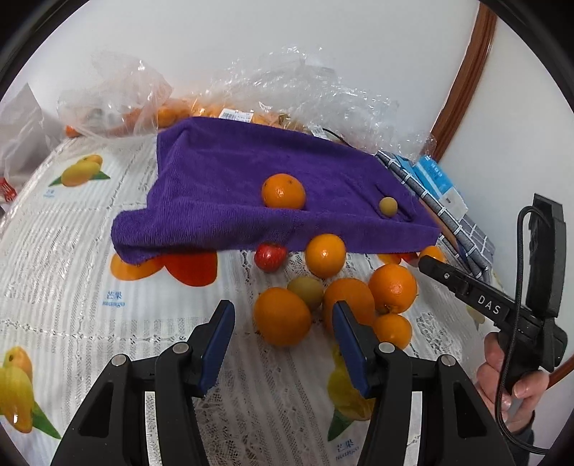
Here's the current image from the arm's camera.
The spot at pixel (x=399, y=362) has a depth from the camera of 6.4 centimetres.
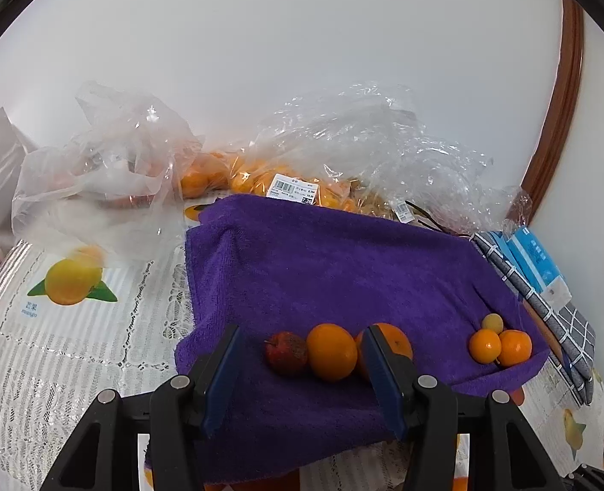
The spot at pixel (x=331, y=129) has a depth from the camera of 37.0 centimetres.
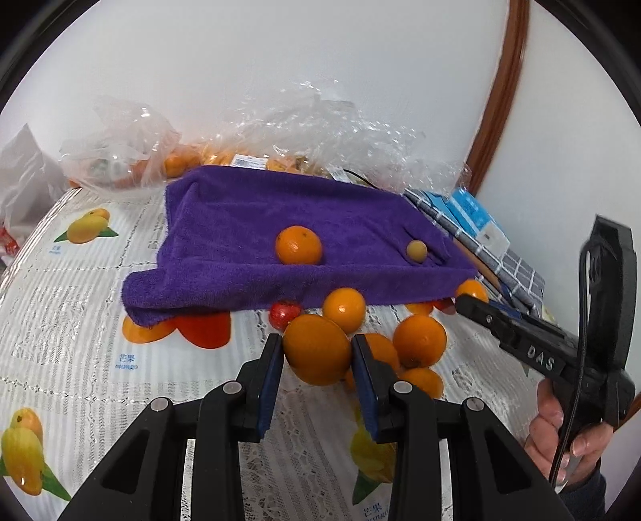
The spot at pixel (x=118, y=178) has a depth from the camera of 22.7 centimetres.
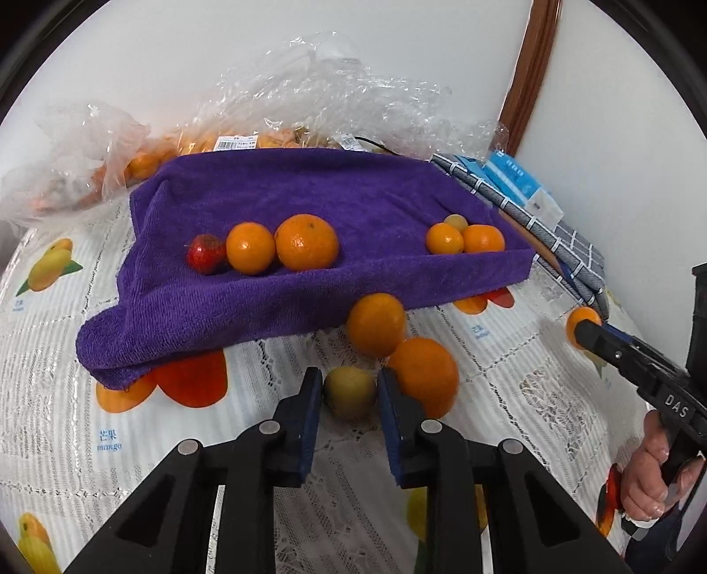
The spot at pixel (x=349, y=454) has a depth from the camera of 11.3 centimetres.
